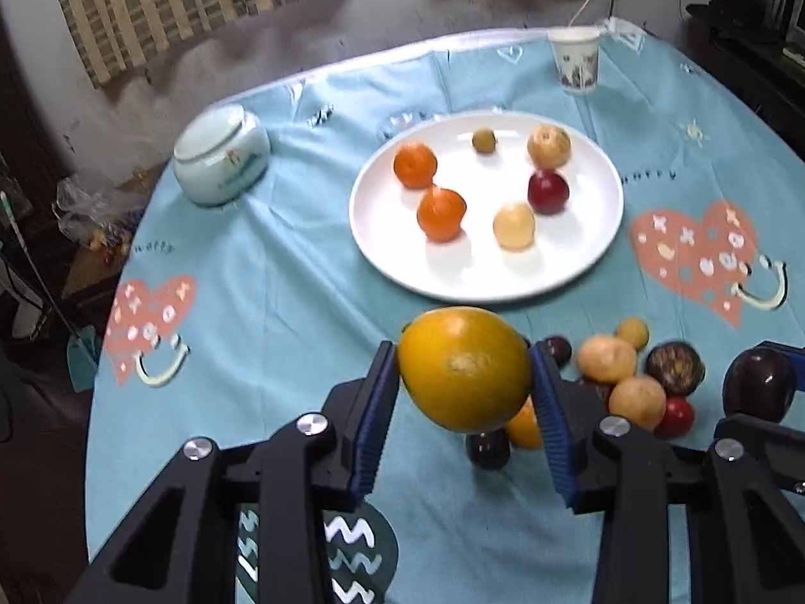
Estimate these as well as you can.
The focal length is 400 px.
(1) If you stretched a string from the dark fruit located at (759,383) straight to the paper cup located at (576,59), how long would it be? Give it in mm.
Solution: 473 mm.
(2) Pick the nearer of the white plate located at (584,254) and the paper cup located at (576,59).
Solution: The white plate.
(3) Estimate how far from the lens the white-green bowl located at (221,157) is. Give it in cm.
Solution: 39.0 cm.
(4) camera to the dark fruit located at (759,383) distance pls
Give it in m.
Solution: 0.095 m.
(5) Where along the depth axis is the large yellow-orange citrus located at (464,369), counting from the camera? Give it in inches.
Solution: 4.0 in.
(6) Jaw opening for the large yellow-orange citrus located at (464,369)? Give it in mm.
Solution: 37 mm.
